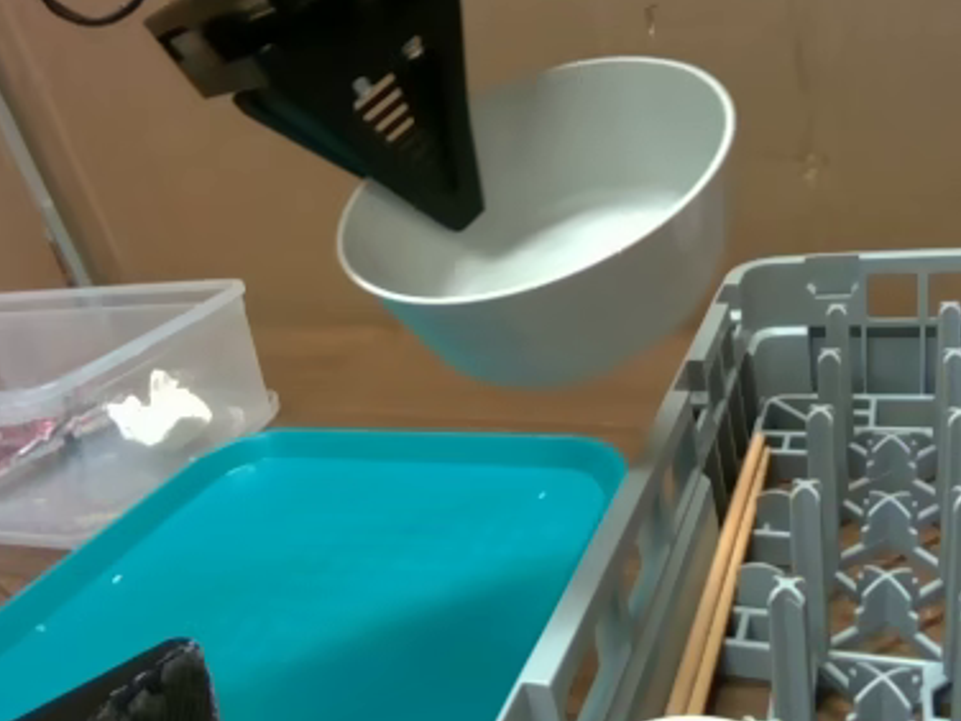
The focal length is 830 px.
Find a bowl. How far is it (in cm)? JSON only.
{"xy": [538, 295], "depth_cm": 21.2}
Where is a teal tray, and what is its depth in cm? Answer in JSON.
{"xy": [353, 556], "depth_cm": 44.6}
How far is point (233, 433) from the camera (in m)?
0.59
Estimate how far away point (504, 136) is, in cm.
29.1
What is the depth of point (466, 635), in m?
0.38
